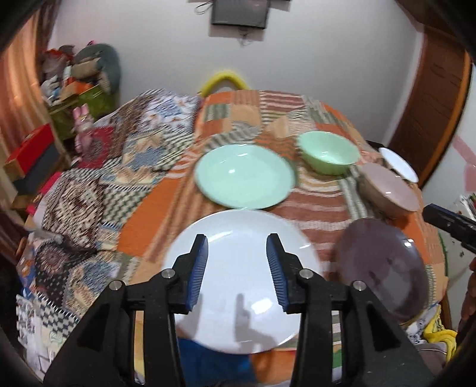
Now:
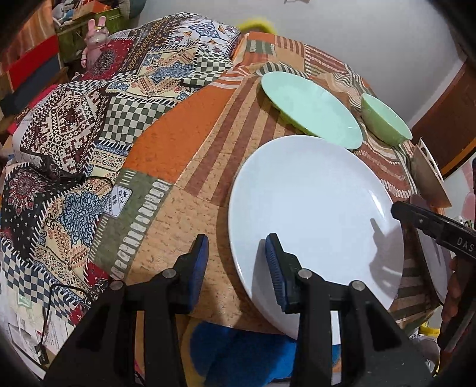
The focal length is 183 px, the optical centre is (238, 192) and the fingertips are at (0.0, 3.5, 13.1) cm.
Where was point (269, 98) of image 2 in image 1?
[200, 184]
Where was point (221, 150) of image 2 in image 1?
[168, 232]
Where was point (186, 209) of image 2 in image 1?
[149, 272]
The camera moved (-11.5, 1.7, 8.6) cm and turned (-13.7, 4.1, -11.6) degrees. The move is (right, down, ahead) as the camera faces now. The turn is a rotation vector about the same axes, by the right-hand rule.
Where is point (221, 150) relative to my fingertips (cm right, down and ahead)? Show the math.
Match in image 1: (168, 232)
Lens distortion: too large to triangulate
Estimated depth ≈ 17.9 cm
Right of the camera ≈ -1.8 cm
Down from the camera ≈ -4.2 cm
Offset = (right, down, depth) - fingertips = (-1.8, -4.2, 17.9) - (0.0, 3.5, 13.1) = (-1.8, -7.7, 4.8) cm
Between the fingers? no
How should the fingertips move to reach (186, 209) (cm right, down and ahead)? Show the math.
Match in image 1: (149, 272)
Lens distortion: too large to triangulate
Estimated depth ≈ 13.4 cm
Right of the camera ≈ -4.0 cm
Down from the camera ≈ 1.3 cm
Offset = (right, down, depth) - fingertips = (-4.0, 1.3, 13.4) - (0.0, 3.5, 13.1) = (-4.0, -2.2, 0.3) cm
Between the fingers? no
